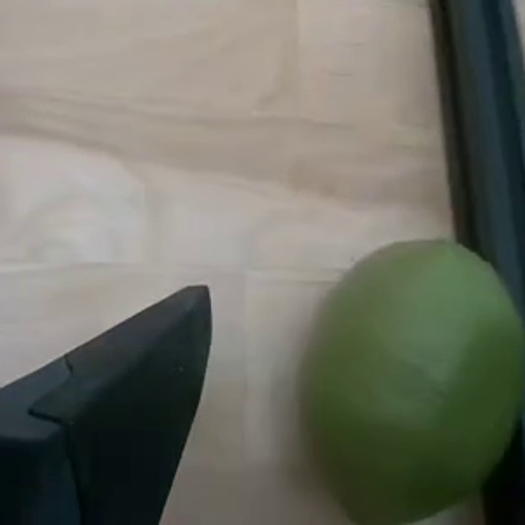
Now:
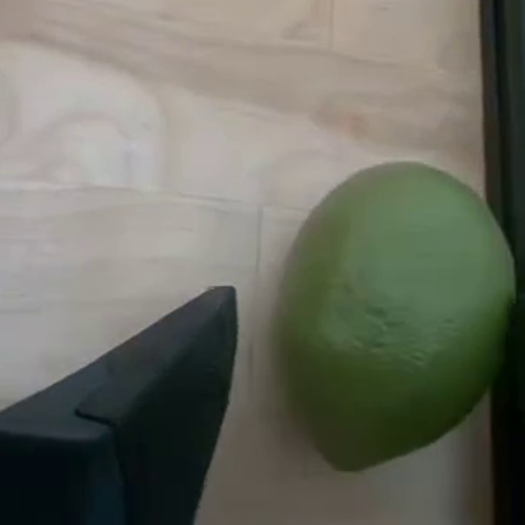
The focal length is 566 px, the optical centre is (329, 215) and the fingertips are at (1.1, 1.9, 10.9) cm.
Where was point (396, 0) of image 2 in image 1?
[359, 67]
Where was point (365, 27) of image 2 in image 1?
[331, 93]
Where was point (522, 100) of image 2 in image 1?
[479, 148]
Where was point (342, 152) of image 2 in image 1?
[317, 212]
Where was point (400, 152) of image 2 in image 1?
[370, 206]
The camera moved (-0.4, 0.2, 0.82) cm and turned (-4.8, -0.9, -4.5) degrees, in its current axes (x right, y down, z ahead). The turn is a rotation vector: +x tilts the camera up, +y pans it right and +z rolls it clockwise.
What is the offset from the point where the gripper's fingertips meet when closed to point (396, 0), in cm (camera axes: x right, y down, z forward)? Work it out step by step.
Match in image 1: (359, 67)
Lens distortion: small
With the camera's turn undone = (359, 67) rotated by (4.8, 0.9, 4.5) degrees = (383, 18)
Disparity in y = 18 - 0 = 18 px
Pixels from centre = 18 - 215 = -197 px
Depth = (focal length · move down - pixels from centre · move ahead) / disparity = (566 · 0.2 - (-197) · 0.82) / 18 = (113.2 - (-161.54)) / 18 = 274.74 / 18 = 15.3 cm
Right of the camera = (x - centre x) · depth / focal length = (396 - 329) · 15.3 / 566 = 1.8 cm
Down from the camera = (y - centre y) · depth / focal length = (0 - 215) · 15.3 / 566 = -5.8 cm
From the fingertips = (right, down, depth) - fingertips = (1.8, -5.8, 15.3) - (1.1, 1.9, 10.9) = (0.7, -7.7, 4.4) cm
Between the fingers? no
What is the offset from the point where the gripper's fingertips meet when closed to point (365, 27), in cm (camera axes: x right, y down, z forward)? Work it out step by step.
Match in image 1: (331, 93)
Lens distortion: small
With the camera's turn undone = (331, 93) rotated by (4.8, 0.9, 4.5) degrees = (352, 43)
Disparity in y = 43 - 27 = 16 px
Pixels from centre = 43 - 215 = -172 px
Depth = (focal length · move down - pixels from centre · move ahead) / disparity = (566 · 0.2 - (-172) · 0.82) / 16 = (113.2 - (-141.04)) / 16 = 254.24 / 16 = 15.9 cm
Right of the camera = (x - centre x) · depth / focal length = (365 - 329) · 15.9 / 566 = 1.0 cm
Down from the camera = (y - centre y) · depth / focal length = (27 - 215) · 15.9 / 566 = -5.3 cm
From the fingertips = (right, down, depth) - fingertips = (1.0, -5.3, 15.9) - (1.1, 1.9, 10.9) = (-0.1, -7.2, 5.0) cm
Between the fingers? no
